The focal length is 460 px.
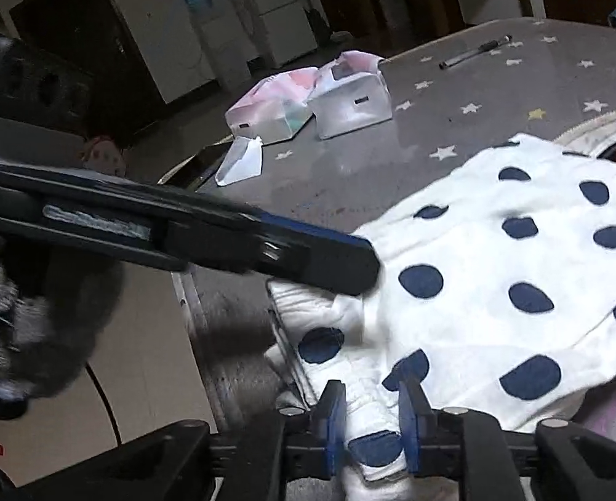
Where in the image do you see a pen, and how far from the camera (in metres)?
(474, 52), 0.579 metres

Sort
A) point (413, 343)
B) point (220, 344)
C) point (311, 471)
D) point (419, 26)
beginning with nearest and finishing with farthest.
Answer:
point (311, 471) → point (413, 343) → point (220, 344) → point (419, 26)

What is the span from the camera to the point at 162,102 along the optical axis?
14.439 ft

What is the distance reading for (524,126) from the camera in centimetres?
37.2

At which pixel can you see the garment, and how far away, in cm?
(542,274), 18.7 cm

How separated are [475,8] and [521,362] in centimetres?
314.5

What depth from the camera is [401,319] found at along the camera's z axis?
187 millimetres

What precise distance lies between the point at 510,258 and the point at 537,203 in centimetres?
5.1

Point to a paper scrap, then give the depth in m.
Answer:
(243,159), 0.506 m

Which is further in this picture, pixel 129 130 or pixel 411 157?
pixel 129 130

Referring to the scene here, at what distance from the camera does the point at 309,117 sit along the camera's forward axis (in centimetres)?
56.7

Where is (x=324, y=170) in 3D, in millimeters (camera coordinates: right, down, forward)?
(15, -77, 440)

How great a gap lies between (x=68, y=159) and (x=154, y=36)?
15.261ft

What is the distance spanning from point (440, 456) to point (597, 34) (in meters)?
0.690

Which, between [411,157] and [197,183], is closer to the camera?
[411,157]

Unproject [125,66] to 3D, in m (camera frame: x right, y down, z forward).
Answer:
(-1.886, -1.856, 4.126)

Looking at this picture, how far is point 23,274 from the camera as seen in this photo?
176 mm

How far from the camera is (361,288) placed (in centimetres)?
16.7

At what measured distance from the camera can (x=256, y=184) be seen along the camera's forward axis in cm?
47.3

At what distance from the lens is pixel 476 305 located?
183mm
